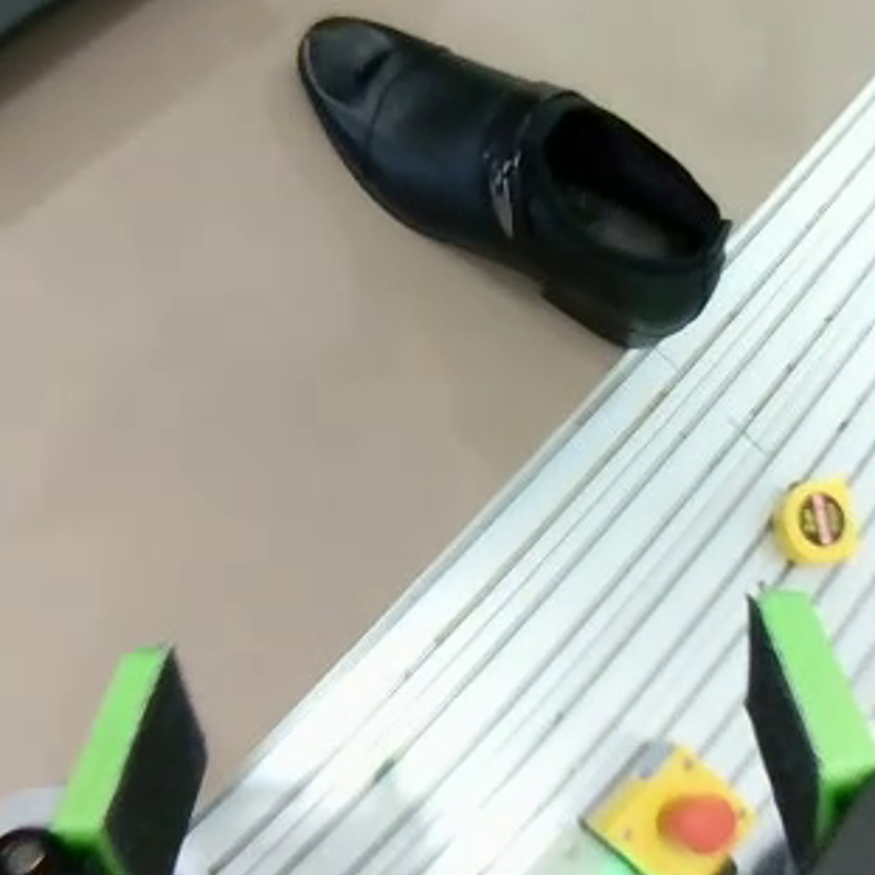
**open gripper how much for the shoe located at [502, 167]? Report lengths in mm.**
Around 98 millimeters across.

